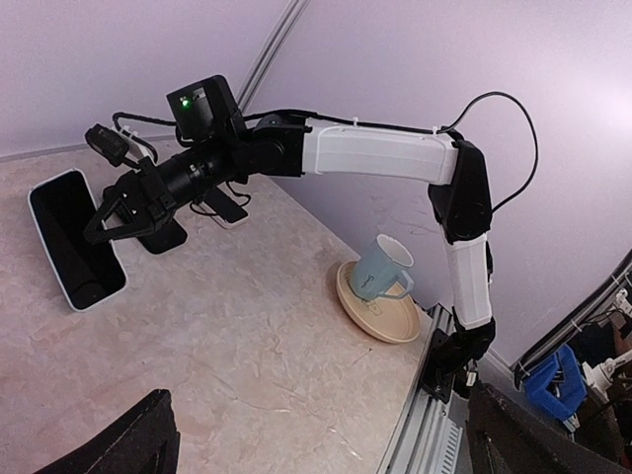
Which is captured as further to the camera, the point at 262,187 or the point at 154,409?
the point at 262,187

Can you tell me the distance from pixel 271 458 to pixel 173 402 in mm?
122

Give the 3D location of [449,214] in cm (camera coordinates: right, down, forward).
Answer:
(15.8, -2.7, 39.5)

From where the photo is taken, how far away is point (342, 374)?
0.484 meters

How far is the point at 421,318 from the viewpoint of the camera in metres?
0.729

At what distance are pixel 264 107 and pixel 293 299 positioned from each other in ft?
1.876

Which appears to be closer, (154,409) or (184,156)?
(154,409)

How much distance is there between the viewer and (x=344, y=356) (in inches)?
20.31

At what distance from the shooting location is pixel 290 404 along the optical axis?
40.0 centimetres

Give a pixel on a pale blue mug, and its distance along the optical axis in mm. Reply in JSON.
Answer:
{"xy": [382, 269], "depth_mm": 601}

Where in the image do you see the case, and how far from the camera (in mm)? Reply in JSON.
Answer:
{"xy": [74, 243], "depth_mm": 315}

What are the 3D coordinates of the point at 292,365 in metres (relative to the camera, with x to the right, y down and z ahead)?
(-0.033, 0.173, 0.450)

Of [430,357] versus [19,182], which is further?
[430,357]

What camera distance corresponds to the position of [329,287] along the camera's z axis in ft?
2.092

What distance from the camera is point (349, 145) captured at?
14.53 inches

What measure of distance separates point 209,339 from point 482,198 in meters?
0.375

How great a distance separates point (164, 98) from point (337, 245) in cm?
50.3

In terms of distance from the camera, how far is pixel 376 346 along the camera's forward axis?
0.576 m

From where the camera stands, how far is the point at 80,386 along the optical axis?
0.882 feet
